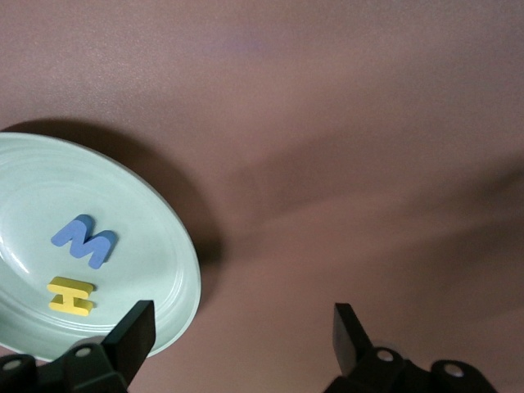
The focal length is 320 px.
Query: how far ahead of the gripper tips is the pale mint green plate at (156,246) along its axis
Result: Around 2.9 inches
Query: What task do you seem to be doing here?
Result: Handling toy letters on a plate
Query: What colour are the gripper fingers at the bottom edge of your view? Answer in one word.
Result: Black
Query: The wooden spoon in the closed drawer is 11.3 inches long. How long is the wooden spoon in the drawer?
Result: The wooden spoon is 11.3 inches long.
Query: is the pale mint green plate at (156,246) on the gripper's right side
Yes or no?
Result: No
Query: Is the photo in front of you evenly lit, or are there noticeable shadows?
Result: There are noticeable shadows
